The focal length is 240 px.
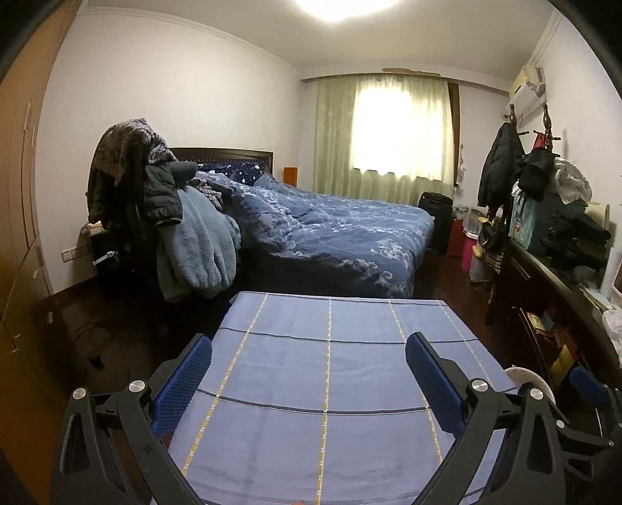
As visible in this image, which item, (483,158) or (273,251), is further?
(483,158)

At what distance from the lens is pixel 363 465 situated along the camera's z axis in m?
0.208

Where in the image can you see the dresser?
[553, 308]

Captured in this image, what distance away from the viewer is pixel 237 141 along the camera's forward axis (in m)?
2.406

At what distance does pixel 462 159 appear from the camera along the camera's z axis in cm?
238.5

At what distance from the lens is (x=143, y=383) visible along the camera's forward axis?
6.4 centimetres

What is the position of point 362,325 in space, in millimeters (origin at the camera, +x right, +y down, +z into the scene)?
(120, 126, 496)

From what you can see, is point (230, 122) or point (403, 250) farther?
point (230, 122)

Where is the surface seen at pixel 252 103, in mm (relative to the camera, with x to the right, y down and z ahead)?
(-673, -2015, 2372)

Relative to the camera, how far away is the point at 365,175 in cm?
312.8

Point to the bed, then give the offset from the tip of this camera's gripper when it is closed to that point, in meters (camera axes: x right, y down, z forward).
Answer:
(331, 233), offset (0.094, -0.165, 0.786)

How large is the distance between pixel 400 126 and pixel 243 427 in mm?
3450

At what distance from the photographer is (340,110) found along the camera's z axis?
294.3cm

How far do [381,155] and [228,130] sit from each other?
6.609 feet

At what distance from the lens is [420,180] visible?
2.758 metres

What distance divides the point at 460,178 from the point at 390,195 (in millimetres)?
1032

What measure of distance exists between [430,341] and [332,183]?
329.3 cm

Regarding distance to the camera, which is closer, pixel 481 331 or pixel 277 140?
pixel 481 331

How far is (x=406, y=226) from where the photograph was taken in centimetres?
110.3
